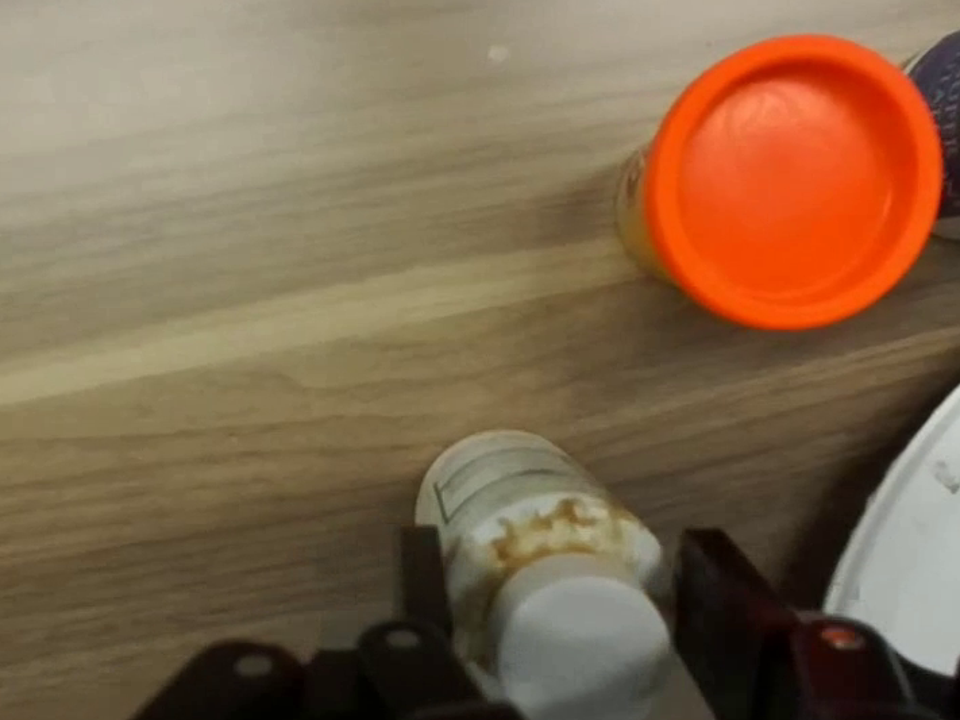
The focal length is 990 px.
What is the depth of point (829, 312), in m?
0.18
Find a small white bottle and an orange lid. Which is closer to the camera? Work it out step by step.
Small white bottle: pixel (556, 572), depth ≈ 15.1 cm
Orange lid: pixel (795, 156), depth ≈ 17.3 cm
Comparison: 15.1 < 17.3
Answer: small white bottle
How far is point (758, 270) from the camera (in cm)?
17.6
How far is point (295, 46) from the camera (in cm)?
22.1
